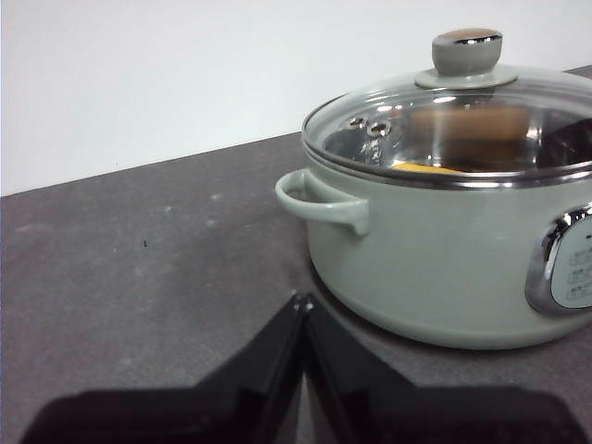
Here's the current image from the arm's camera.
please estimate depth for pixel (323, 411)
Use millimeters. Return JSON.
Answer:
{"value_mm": 94}
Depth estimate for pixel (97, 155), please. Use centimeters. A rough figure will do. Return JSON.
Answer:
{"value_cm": 69}
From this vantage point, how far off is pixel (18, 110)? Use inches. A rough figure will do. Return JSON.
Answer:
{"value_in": 25}
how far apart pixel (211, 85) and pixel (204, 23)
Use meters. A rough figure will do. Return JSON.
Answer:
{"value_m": 0.09}
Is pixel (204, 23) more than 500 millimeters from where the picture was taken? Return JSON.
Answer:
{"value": true}
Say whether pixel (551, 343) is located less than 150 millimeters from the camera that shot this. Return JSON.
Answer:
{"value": false}
